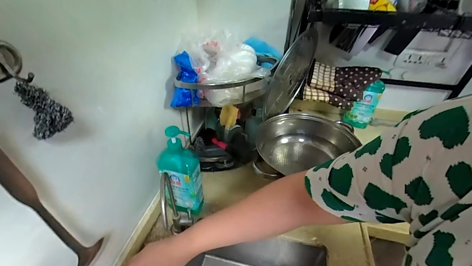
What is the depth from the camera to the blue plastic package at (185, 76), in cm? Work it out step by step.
Edges: (185, 51), (184, 107)
Actual size parallel to the image plane ≈ 14.7 cm
Size in the image = √((185 − 184)² + (107 − 51)²) = 56 px
Focal length ≈ 230 px
Distance = focal length × actual size / size in the image = 230 × 14.7 / 56 = 60.4 cm
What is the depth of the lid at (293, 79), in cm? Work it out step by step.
Edges: (313, 26), (266, 120)
Actual size parallel to the image plane ≈ 34.0 cm
Size in the image = √((313 − 266)² + (120 − 26)²) = 105 px
Distance = focal length × actual size / size in the image = 230 × 34.0 / 105 = 74.5 cm
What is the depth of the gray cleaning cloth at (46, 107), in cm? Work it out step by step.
Edges: (19, 81), (44, 139)
Actual size parallel to the image plane ≈ 7.4 cm
Size in the image = √((44 − 19)² + (139 − 81)²) = 63 px
Distance = focal length × actual size / size in the image = 230 × 7.4 / 63 = 27.0 cm
